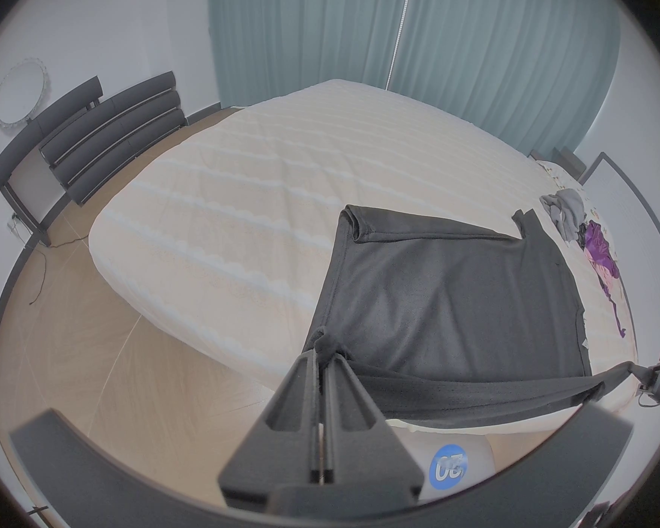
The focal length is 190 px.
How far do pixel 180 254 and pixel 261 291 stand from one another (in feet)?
0.398

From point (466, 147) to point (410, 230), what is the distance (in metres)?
0.600

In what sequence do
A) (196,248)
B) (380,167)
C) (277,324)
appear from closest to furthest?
(277,324)
(196,248)
(380,167)

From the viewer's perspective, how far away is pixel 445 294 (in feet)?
0.726

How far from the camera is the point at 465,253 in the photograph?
0.262 m

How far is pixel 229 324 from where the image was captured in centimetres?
18.1

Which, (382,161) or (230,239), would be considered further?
(382,161)

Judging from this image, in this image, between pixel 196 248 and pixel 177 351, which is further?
pixel 177 351

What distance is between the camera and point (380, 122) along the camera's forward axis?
1.680 feet

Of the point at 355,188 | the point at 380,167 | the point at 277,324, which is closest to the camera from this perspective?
the point at 277,324

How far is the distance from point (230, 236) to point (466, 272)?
0.324 meters

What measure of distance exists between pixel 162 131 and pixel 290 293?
203.3 cm

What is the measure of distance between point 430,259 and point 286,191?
0.749ft

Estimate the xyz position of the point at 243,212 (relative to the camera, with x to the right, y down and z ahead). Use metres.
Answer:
(-0.120, -0.071, 0.249)

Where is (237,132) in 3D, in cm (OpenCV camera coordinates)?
(-22.0, -31.3, 37.6)

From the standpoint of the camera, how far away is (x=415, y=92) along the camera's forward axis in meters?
1.057

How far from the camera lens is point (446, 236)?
0.877 ft

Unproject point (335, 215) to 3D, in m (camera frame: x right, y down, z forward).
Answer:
(0.008, -0.069, 0.268)

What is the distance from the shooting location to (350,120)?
0.481 metres

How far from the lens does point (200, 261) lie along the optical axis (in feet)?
0.668

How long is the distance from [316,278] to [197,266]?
0.143m

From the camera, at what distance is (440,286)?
226 mm

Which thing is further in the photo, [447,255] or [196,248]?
[447,255]
